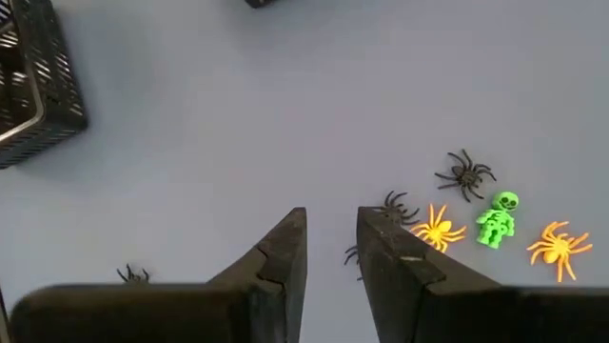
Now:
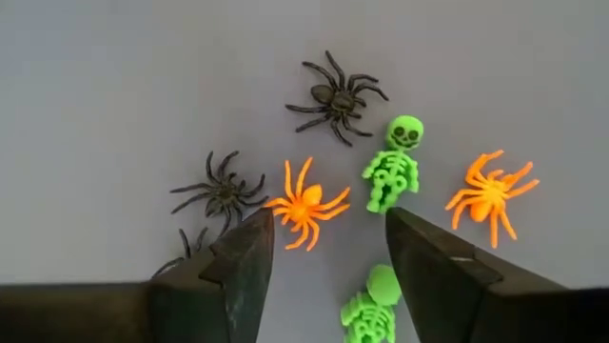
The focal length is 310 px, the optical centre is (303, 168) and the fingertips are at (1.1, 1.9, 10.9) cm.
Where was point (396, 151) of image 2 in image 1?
[501, 210]
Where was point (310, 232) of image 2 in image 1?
[441, 247]
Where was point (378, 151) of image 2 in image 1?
[486, 208]
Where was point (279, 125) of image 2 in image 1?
[429, 183]
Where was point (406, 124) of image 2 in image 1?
[510, 196]
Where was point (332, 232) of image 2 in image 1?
[454, 250]
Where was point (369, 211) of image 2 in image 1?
[479, 242]
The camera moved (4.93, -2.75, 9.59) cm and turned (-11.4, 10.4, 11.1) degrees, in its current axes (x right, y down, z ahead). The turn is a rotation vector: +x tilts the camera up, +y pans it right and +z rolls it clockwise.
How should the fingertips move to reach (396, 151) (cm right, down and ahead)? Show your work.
Same point in image 1: (501, 210)
Lens distortion: small
Without the rotation = (501, 210) rotated by (11.4, -10.4, -11.1) degrees = (428, 117)
Parallax in y = 117 - 151 = -34 px
Pixels from centre = 117 - 168 = -51 px
Depth = (focal length · move down - pixels from centre · move ahead) / parallax = (310 · (-2.75) - (-51) · 9.59) / (-34) = (-852.5 - (-489.09)) / (-34) = -363.41 / (-34) = 10.7 cm
Right of the camera = (x - centre x) · depth / focal length = (396 - 303) · 10.7 / 310 = 3.2 cm
Down from the camera = (y - centre y) · depth / focal length = (151 - 168) · 10.7 / 310 = -0.6 cm
Offset = (right, down, depth) - fingertips = (3.2, -0.6, 10.7) - (1.1, 1.9, 10.9) = (2.1, -2.5, -0.2) cm
Would closing now pinch that exact spot? no
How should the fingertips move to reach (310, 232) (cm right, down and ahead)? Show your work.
Same point in image 1: (441, 247)
Lens distortion: small
Without the rotation = (441, 247) rotated by (11.4, -10.4, -11.1) degrees = (382, 161)
Parallax in x = 382 - 310 = 72 px
Pixels from centre = 382 - 303 = 79 px
Depth = (focal length · move right - pixels from centre · move ahead) / parallax = (310 · 4.93 - 79 · 9.59) / 72 = (1528.3 - 757.61) / 72 = 770.69 / 72 = 10.7 cm
Right of the camera = (x - centre x) · depth / focal length = (310 - 303) · 10.7 / 310 = 0.2 cm
Down from the camera = (y - centre y) · depth / focal length = (232 - 168) · 10.7 / 310 = 2.2 cm
Offset = (right, down, depth) - fingertips = (0.2, 2.2, 10.7) - (1.1, 1.9, 10.9) = (-0.9, 0.3, -0.2) cm
Would closing now pinch that exact spot? yes
